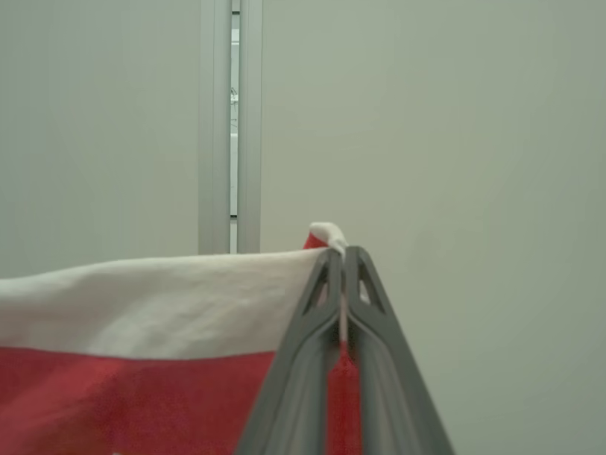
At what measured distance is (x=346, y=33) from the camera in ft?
1.625

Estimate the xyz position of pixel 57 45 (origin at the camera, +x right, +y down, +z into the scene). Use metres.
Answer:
(-0.348, -0.260, 0.541)

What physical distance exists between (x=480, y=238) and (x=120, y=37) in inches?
22.26

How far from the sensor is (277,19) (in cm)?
50.8

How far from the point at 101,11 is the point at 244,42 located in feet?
0.711

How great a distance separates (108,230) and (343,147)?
338 millimetres

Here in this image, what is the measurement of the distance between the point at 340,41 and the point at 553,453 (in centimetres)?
61.3

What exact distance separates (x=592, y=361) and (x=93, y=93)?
0.761 meters

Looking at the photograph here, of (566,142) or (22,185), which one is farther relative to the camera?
(22,185)

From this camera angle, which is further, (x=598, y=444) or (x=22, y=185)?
(x=22, y=185)

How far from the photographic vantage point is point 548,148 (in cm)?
45.6

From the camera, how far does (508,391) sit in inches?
17.74

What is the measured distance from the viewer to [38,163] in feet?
1.757

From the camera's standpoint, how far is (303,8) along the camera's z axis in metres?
0.504

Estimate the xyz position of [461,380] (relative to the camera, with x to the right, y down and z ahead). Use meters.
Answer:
(0.206, 0.199, 0.459)

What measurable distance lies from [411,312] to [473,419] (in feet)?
0.524

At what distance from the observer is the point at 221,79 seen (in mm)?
507

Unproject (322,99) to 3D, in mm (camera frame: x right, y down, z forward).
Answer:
(27, -172, 497)

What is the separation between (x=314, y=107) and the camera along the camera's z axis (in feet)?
1.634

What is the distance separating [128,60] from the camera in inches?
20.75
